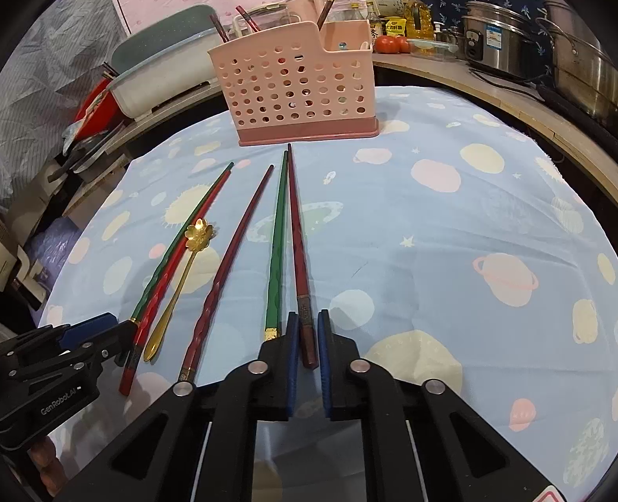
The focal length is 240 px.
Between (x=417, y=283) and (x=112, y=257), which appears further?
(x=112, y=257)

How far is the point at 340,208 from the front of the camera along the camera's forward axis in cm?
18.1

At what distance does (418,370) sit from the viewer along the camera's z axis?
0.324 ft

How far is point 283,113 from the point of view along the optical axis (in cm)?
25.3

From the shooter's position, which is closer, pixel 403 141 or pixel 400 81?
pixel 403 141

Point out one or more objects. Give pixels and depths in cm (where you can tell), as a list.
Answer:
- basket (295,80): 21.7 cm
- rice cooker (490,39)

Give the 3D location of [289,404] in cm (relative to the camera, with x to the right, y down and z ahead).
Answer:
(-0.6, 4.5, 6.2)

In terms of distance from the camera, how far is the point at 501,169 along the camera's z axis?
0.603 ft

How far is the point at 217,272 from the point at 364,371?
0.404 feet

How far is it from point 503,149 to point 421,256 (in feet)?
0.718

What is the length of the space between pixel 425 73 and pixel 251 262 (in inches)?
21.91

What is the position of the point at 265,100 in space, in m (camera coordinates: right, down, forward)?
(-0.051, -0.177, 0.243)

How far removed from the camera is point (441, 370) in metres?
0.096

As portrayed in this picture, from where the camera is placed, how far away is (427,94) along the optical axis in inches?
14.25

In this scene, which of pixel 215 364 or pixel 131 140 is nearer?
pixel 215 364

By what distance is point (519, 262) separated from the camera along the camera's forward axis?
12.1cm

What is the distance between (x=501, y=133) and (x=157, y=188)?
49.6 cm

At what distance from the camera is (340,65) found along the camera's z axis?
19.7cm
